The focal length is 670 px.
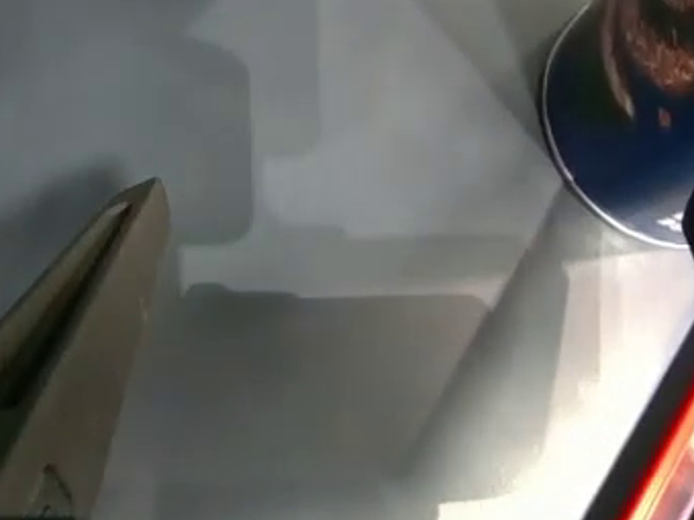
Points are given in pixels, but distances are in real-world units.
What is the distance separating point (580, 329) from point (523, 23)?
75 mm

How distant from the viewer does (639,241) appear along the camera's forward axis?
155 mm

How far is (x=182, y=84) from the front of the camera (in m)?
0.151

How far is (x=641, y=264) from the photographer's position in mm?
154

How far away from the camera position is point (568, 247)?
0.152m

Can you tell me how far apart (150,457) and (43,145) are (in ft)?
0.229

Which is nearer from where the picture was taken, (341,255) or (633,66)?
(633,66)

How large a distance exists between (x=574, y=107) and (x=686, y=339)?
0.200 ft

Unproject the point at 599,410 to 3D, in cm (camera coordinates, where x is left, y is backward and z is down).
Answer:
(-5.7, -14.9, 3.4)

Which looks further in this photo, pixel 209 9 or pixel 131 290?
pixel 209 9

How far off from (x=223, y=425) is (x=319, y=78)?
7.9cm

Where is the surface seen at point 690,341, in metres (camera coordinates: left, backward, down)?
(-0.081, -0.154, 0.019)

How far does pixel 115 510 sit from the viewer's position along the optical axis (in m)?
0.136

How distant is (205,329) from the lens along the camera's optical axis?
0.143 m

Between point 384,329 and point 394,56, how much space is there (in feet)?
0.209

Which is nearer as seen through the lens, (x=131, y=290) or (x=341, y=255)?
(x=131, y=290)

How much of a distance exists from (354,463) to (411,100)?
82 millimetres

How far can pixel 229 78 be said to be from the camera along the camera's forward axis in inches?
5.97

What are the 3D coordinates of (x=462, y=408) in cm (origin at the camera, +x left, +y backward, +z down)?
(-2.5, -14.5, 3.2)

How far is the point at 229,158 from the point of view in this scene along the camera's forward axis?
0.149 m

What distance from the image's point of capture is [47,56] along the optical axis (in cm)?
14.9
